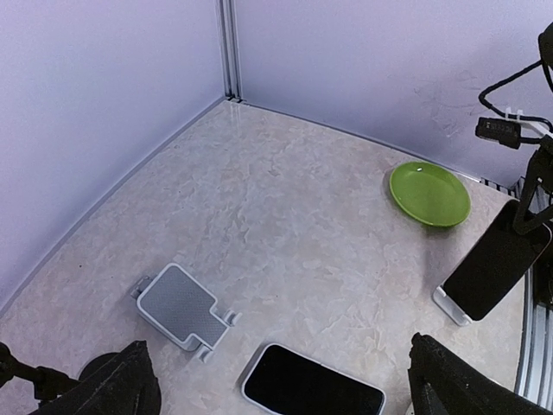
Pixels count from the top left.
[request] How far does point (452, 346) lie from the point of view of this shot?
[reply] 31.5 centimeters
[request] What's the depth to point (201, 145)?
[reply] 58.4 centimeters
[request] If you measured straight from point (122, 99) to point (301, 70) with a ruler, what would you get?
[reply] 39.0 centimeters
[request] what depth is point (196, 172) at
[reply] 53.3 centimeters
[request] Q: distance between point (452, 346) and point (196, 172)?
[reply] 48.8 centimeters
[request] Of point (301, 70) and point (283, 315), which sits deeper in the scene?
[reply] point (301, 70)
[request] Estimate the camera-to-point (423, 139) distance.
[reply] 61.1 centimeters
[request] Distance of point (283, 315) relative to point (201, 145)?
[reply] 37.5 centimeters
